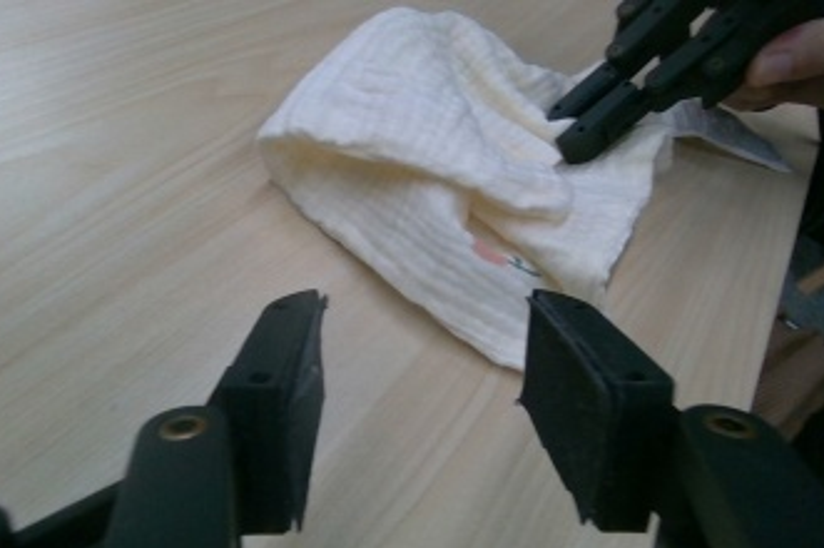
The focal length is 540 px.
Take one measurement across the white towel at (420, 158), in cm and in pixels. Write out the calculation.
True size ≈ 14.6 cm
Opposite edges: (293, 93), (616, 259)
Size in pixels = sqrt((616 - 293)^2 + (259 - 93)^2) = 363 px
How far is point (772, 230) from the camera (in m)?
0.277
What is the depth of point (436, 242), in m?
0.199
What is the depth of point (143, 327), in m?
0.168
